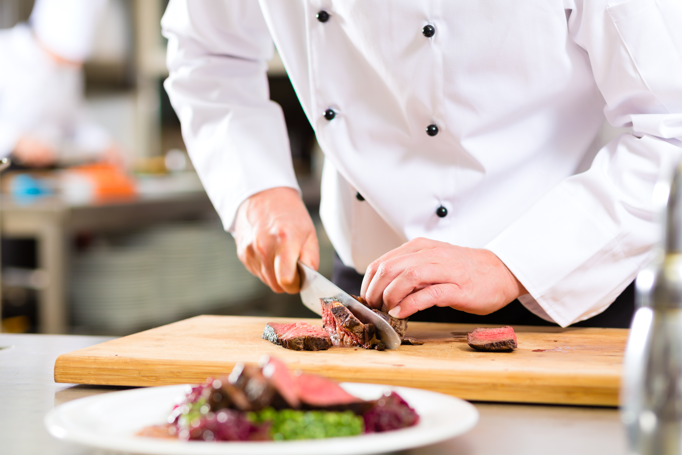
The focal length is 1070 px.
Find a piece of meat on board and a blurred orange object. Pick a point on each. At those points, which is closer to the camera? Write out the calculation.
Piece of meat on board: pixel (297, 335), depth ≈ 127.1 cm
Blurred orange object: pixel (98, 183), depth ≈ 290.3 cm
Depths: 127.1 < 290.3
Closer to the camera: piece of meat on board
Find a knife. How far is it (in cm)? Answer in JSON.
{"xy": [355, 307], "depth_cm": 132.3}
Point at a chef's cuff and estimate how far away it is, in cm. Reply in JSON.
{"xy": [565, 257], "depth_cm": 132.3}
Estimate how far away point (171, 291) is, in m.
3.051
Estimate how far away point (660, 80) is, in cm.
130.5
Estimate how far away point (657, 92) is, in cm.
130.9
